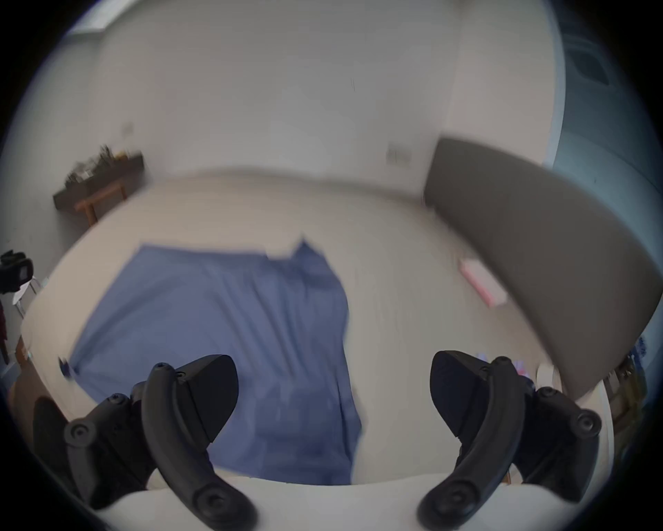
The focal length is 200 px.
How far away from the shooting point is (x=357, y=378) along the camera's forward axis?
32.1 cm

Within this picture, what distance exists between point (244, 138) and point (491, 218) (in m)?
1.484

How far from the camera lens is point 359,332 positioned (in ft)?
1.317

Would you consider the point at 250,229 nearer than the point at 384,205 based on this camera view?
Yes

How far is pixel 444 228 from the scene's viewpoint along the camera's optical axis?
38.89 inches

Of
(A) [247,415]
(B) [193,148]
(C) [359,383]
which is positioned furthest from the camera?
(B) [193,148]

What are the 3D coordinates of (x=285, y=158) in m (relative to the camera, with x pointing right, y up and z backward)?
(-0.302, 0.712, -1.160)

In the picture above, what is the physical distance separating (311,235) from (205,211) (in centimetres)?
49.0

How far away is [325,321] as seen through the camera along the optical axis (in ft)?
1.331

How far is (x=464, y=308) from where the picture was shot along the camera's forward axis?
0.504m

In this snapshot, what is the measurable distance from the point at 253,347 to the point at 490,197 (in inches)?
41.59

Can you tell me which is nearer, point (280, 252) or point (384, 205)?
point (280, 252)

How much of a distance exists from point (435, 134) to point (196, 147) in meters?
1.691

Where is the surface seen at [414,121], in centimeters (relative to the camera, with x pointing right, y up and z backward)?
(55.8, 96.3, -100.3)

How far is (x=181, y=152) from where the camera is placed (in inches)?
40.06

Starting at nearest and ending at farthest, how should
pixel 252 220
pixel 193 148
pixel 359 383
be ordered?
pixel 359 383 < pixel 252 220 < pixel 193 148

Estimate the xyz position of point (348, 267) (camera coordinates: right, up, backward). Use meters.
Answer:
(0.050, -0.004, -0.569)

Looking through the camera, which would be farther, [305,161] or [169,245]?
[305,161]

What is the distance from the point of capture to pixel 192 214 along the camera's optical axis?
69.1 cm

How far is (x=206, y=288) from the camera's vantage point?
1.352ft

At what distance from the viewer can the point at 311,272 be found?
0.505 meters

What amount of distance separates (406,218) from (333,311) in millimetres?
761

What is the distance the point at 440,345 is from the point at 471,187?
2.839 feet
